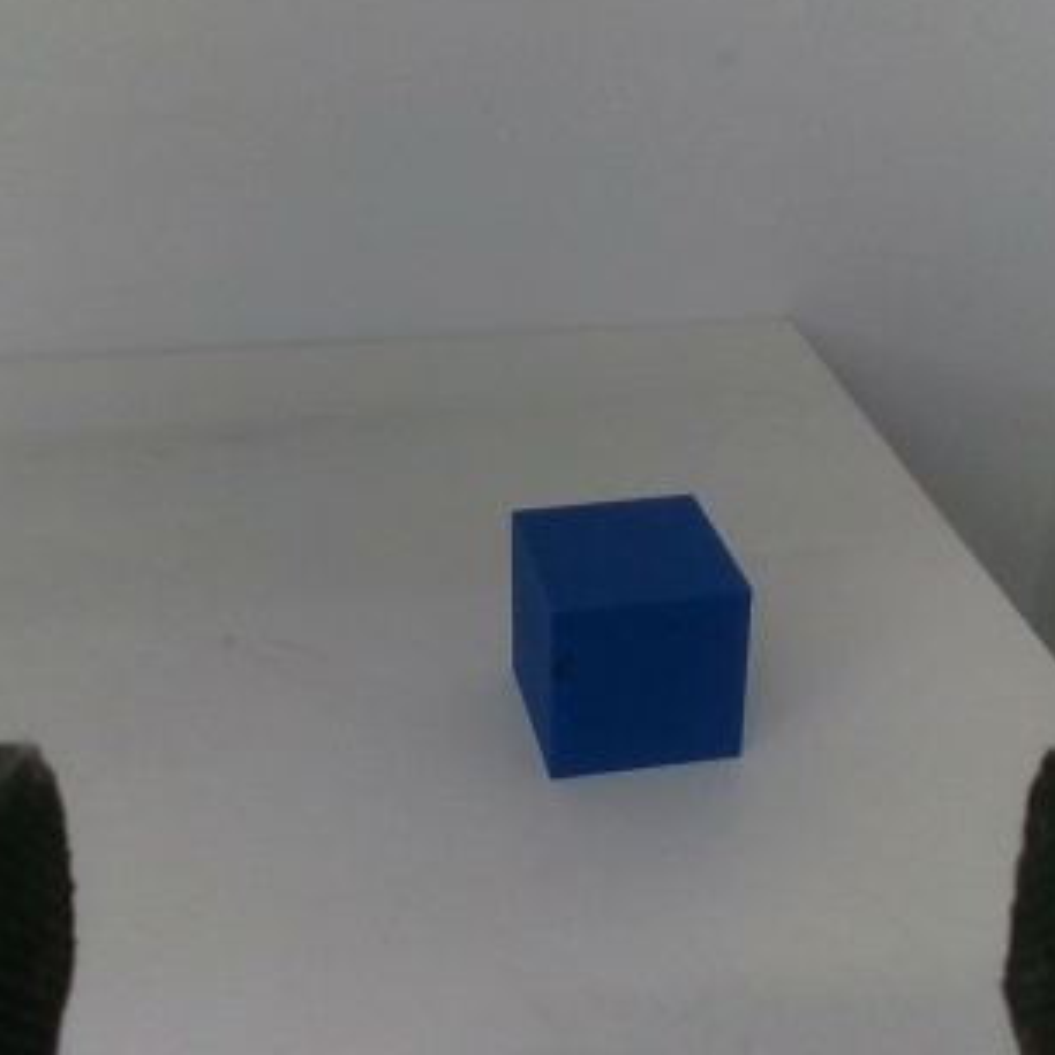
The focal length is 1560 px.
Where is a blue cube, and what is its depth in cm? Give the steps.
Position in the image: (631, 593)
Opposite edges: (620, 504), (644, 766)
Size in pixels = √((644 - 620)² + (766 - 504)²) = 263 px
Physical size ≈ 6.9 cm
Distance from the camera = focal length × physical size / size in pixels = 1560 × 6.9 / 263 = 40.9 cm
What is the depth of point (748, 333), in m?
0.677
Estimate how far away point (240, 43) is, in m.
0.606
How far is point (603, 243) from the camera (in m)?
0.659
